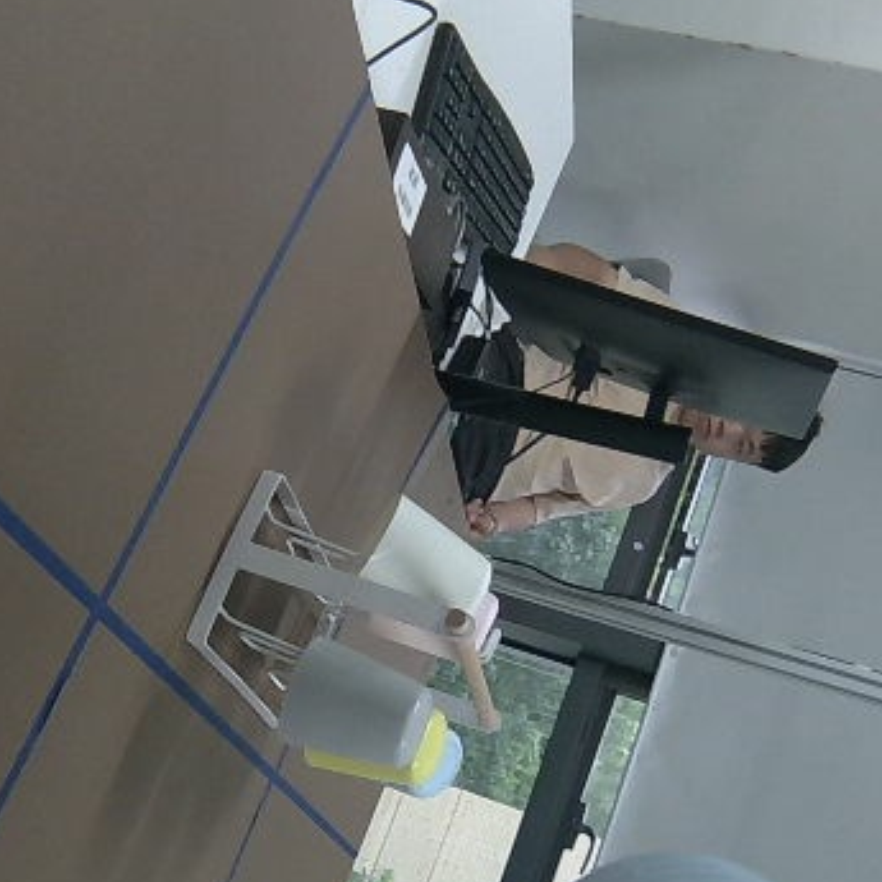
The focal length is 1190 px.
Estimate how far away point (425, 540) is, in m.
0.795
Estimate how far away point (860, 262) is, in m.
2.623
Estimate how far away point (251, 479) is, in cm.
79.9
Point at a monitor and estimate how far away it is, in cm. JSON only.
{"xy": [732, 374], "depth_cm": 109.9}
